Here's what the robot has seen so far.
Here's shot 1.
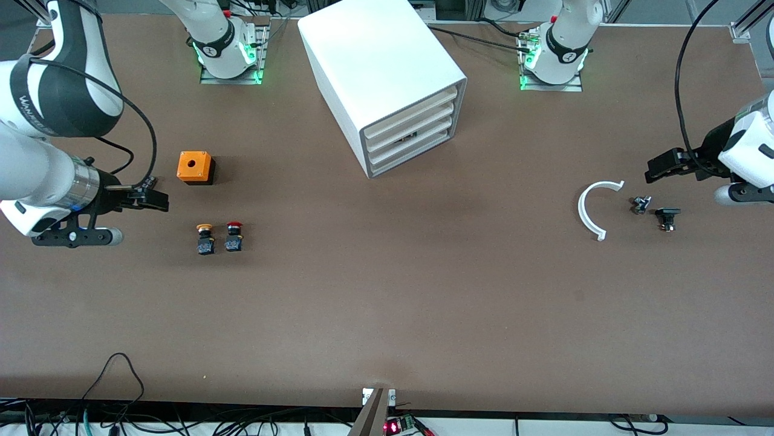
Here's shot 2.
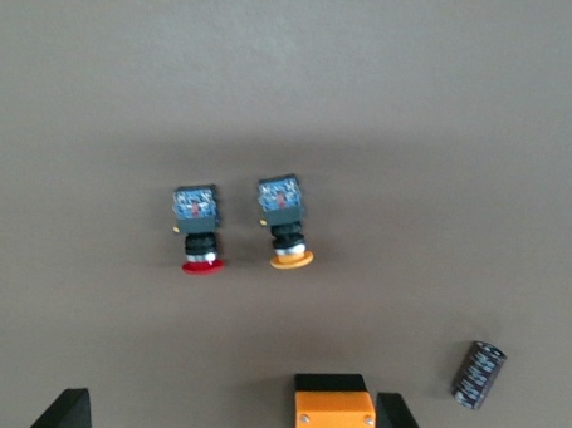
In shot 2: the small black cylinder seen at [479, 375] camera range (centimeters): 47.8
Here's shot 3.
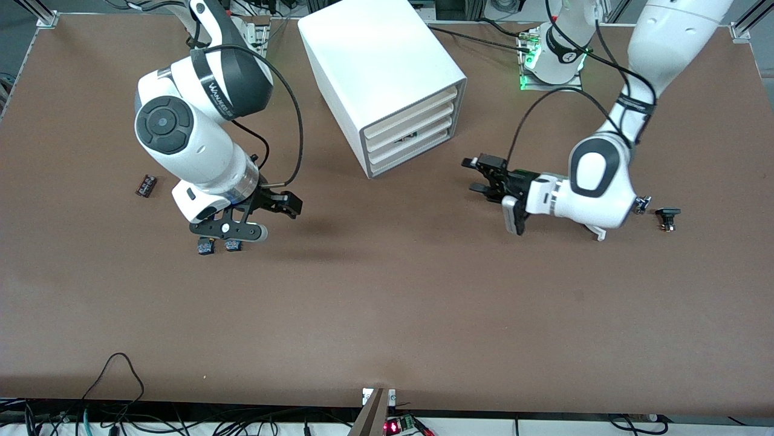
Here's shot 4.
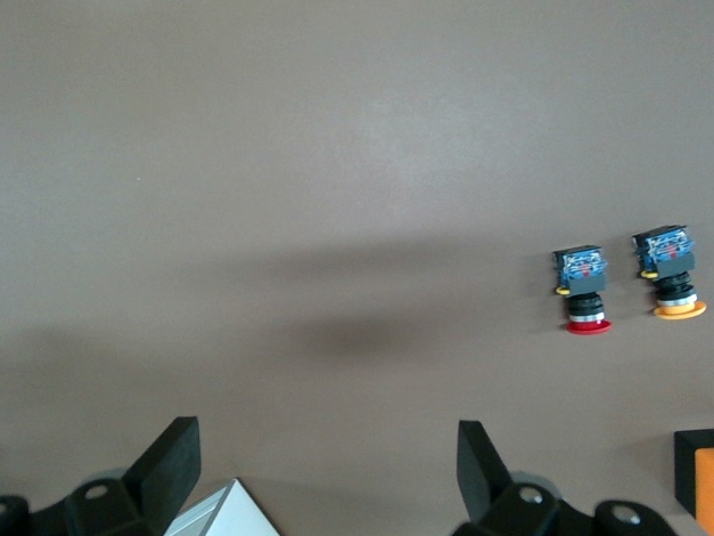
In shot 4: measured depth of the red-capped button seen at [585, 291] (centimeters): 39.2
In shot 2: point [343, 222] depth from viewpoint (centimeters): 45.9
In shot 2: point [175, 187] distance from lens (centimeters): 44.6
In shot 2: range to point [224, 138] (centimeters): 43.6
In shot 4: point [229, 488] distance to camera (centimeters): 46.7
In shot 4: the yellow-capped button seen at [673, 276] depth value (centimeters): 38.7
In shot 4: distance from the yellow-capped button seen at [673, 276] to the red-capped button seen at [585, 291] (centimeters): 7.9
